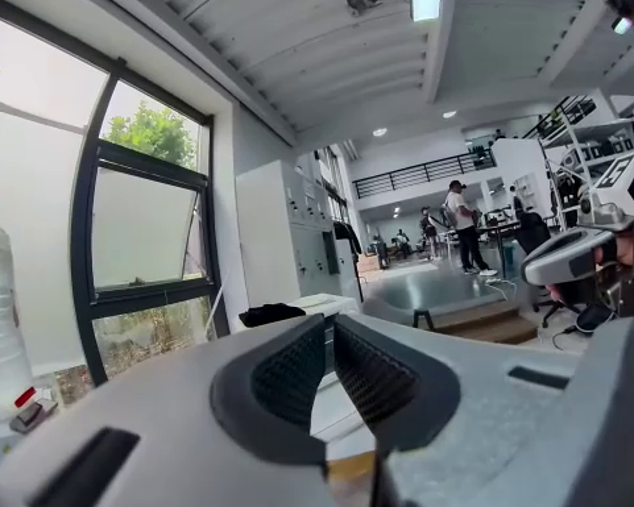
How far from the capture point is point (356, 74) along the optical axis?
4.890 feet

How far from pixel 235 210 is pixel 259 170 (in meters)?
0.34

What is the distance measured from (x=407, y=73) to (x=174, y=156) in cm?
244.8

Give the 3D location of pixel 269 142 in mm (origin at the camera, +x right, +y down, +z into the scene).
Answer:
(-541, -1211, 1951)

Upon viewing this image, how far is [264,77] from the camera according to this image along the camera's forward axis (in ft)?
4.59

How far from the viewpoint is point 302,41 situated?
106.2 cm

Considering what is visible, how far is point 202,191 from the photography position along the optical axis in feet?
4.64

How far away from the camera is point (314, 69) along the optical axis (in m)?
1.39

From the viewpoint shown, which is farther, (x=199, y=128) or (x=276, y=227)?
(x=199, y=128)

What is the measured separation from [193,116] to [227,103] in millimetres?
329

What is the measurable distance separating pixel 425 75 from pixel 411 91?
336mm

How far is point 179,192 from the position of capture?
4.267 feet

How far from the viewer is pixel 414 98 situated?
5.886 feet

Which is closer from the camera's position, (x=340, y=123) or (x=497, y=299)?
(x=497, y=299)

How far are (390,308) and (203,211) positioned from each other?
160.3 centimetres

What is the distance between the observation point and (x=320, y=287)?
1538 millimetres

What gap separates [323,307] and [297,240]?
0.68m

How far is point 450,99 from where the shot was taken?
1672 mm

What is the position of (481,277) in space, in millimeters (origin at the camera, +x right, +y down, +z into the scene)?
(2506, 459, 2551)

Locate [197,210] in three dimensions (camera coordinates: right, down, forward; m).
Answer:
(-0.970, -0.322, 1.442)

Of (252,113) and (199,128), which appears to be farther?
(252,113)
